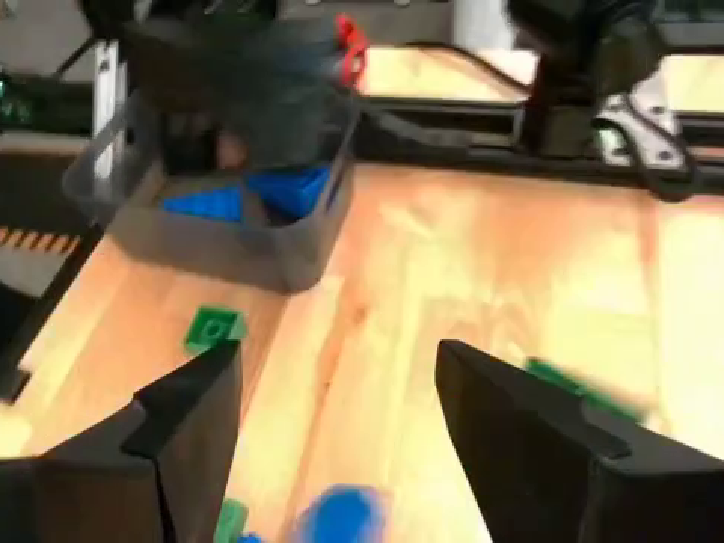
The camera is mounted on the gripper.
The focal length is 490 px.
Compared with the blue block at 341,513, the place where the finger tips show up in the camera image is higher.
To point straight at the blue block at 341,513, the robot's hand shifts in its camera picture down.
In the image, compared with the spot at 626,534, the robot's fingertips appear higher.
